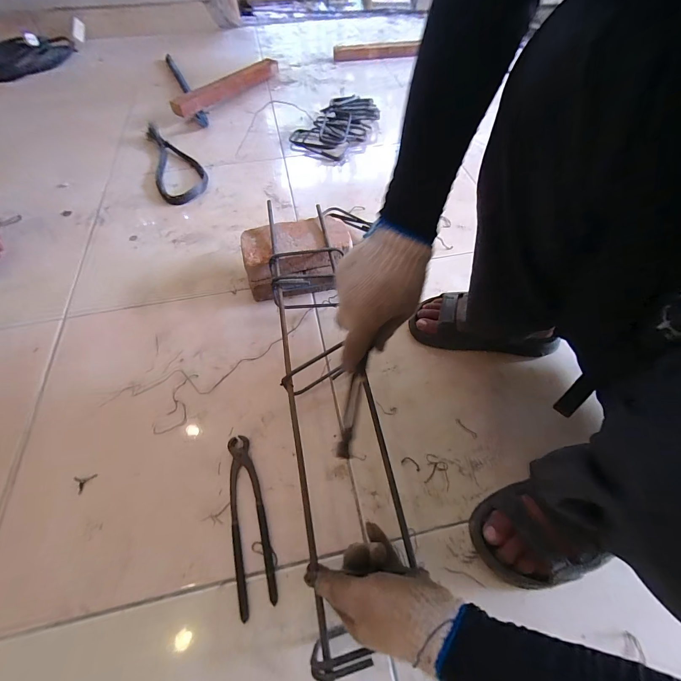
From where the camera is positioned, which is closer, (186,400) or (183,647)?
(183,647)

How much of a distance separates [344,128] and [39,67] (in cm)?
141.7

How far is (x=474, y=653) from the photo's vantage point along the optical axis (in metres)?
0.262

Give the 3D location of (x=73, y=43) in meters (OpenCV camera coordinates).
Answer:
(-1.226, -1.364, 1.435)

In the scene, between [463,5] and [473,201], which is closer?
[463,5]

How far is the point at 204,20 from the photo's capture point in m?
1.586

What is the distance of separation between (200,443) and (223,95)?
1.209 metres

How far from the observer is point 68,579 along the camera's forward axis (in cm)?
41.3

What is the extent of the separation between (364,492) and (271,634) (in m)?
0.199

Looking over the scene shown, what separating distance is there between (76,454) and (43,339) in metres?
0.270

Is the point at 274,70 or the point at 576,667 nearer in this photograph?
the point at 576,667

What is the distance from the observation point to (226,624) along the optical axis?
0.385m

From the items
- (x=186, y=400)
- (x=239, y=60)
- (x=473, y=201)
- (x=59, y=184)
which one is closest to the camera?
(x=186, y=400)

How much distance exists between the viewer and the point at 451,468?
481 mm

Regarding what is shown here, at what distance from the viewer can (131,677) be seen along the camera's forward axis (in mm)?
355

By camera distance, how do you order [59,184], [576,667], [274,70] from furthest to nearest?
1. [274,70]
2. [59,184]
3. [576,667]

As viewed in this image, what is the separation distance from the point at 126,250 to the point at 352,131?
0.763m

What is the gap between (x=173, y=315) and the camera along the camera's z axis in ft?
2.114

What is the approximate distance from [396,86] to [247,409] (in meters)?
1.367

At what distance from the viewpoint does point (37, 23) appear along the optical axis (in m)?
1.397

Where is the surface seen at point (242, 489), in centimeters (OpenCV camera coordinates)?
(-14.4, 22.0, 46.1)

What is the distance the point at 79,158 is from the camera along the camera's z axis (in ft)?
3.844

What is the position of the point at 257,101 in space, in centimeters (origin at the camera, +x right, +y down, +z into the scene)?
(-31.1, -89.4, 117.0)
